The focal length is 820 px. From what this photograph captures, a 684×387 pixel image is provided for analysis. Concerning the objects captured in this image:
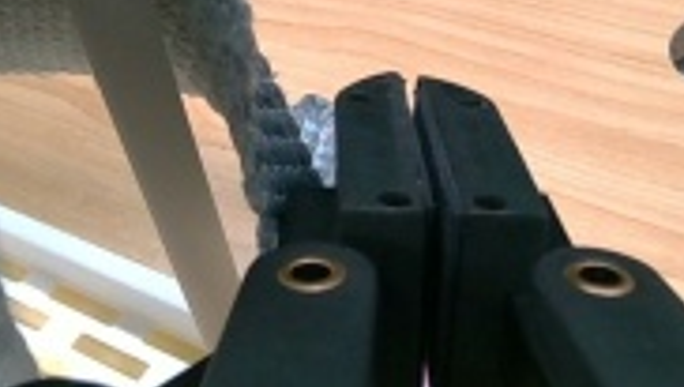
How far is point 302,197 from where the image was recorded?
94 mm

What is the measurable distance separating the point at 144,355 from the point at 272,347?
0.472 ft

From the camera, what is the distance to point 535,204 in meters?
0.080

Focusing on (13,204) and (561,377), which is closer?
(561,377)

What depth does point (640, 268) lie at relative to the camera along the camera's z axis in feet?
0.241

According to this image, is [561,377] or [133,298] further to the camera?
[133,298]

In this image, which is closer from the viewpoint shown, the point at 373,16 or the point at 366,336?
the point at 366,336

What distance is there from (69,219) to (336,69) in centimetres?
10.0

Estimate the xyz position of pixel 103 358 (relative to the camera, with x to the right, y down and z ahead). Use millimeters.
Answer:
(-57, 39, 199)

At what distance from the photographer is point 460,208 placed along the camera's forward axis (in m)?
0.078

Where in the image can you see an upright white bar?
[114, 28]

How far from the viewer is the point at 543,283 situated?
0.072m

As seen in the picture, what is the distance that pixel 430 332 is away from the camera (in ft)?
0.281

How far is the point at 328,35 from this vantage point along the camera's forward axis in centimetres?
29.2

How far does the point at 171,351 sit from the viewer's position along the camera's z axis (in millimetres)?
198

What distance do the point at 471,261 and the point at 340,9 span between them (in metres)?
0.235

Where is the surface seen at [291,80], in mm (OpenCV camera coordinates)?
(-17, -39, 277)
